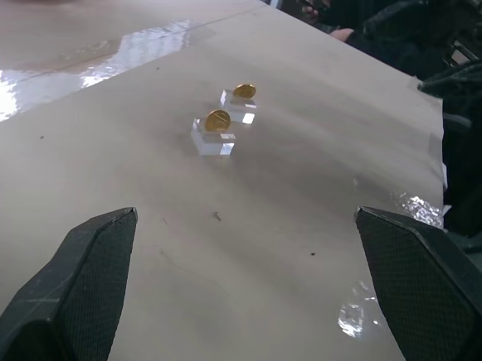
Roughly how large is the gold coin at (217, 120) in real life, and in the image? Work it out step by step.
Physical span: about 2.0 cm
Endpoints: (206, 120), (230, 120)
Span in the image = 230 - 206 = 24 px
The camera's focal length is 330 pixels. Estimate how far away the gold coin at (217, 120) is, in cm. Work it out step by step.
Depth = focal length * physical span / span in the image = 330 * 2.0 / 24 = 27.5 cm
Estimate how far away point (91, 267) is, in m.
0.068
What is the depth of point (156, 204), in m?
0.217
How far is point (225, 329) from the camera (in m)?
0.168
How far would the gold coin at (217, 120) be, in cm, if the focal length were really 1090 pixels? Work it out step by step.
Depth = focal length * physical span / span in the image = 1090 * 2.0 / 24 = 90.8 cm
